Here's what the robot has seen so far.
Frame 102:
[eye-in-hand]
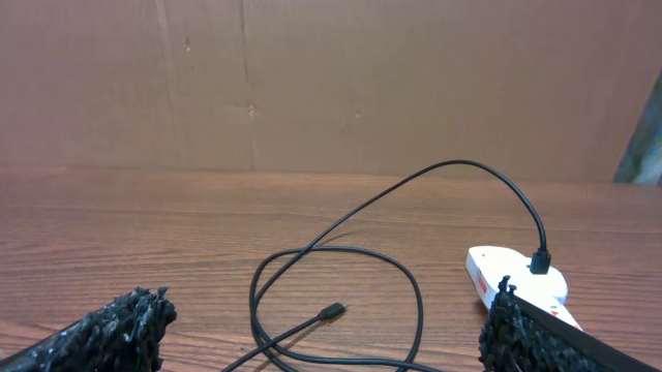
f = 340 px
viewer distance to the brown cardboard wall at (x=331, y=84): 57.2 centimeters
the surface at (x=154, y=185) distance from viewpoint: 58.9 centimeters
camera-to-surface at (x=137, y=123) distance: 62.6 centimeters
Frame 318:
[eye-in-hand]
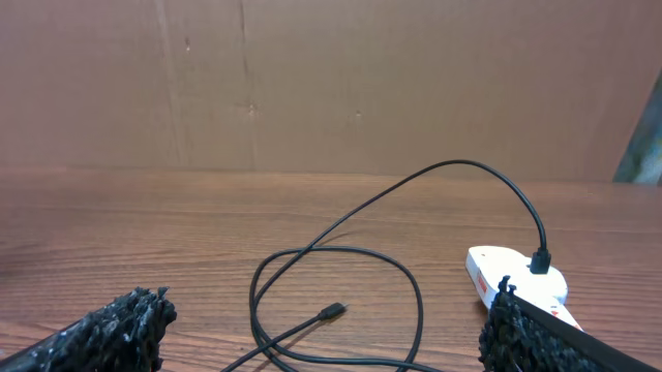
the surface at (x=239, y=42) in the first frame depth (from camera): 55.5 centimeters
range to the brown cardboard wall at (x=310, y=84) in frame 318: 57.5 centimeters
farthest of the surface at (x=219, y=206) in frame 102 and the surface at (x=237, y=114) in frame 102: The surface at (x=237, y=114) in frame 102
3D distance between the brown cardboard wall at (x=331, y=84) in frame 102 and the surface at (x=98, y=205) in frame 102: 42.3 centimeters
